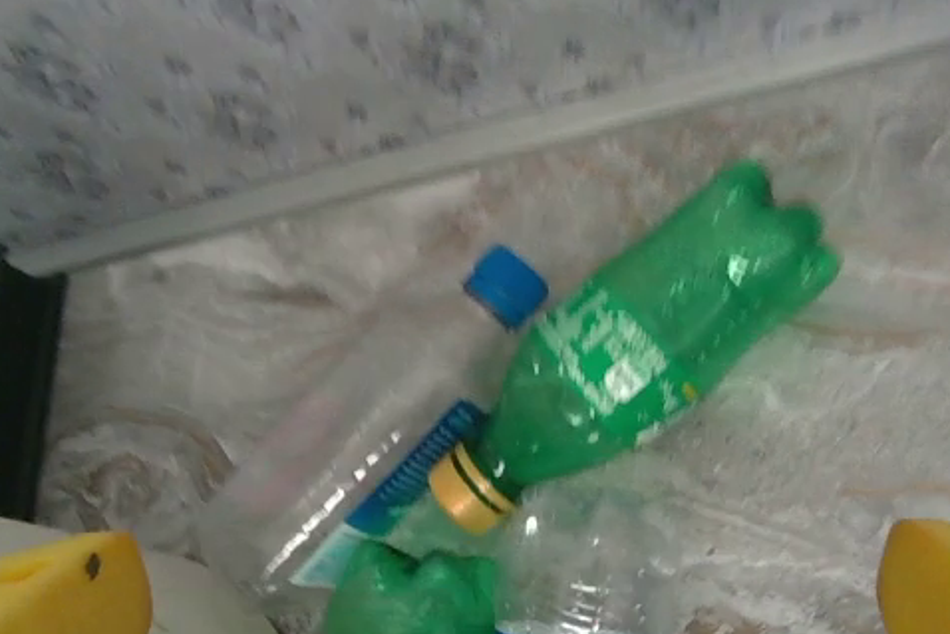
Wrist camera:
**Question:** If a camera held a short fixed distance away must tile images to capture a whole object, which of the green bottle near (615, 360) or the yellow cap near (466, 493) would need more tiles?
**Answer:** The green bottle

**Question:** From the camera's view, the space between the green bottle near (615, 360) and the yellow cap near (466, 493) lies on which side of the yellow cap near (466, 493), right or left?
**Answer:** Right

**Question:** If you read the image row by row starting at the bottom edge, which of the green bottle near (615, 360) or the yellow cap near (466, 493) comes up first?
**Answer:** The yellow cap

